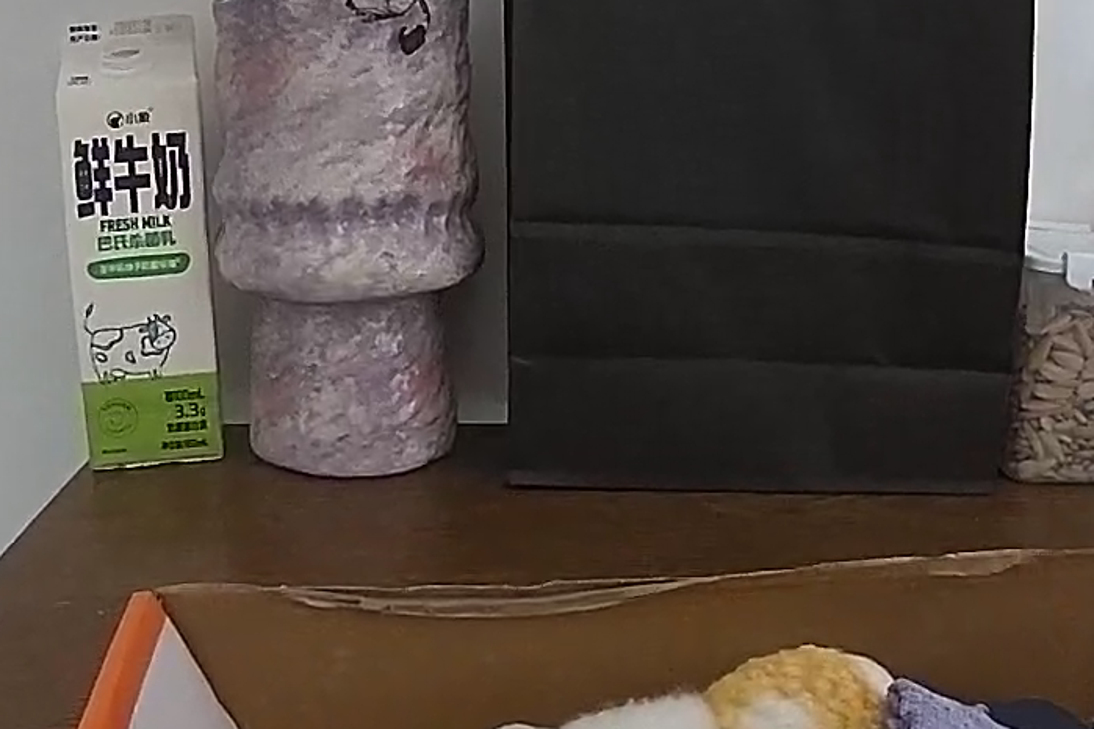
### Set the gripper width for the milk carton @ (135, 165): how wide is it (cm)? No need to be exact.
7

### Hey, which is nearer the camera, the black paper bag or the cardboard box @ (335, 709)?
cardboard box

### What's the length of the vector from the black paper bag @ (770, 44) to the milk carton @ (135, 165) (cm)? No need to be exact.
31

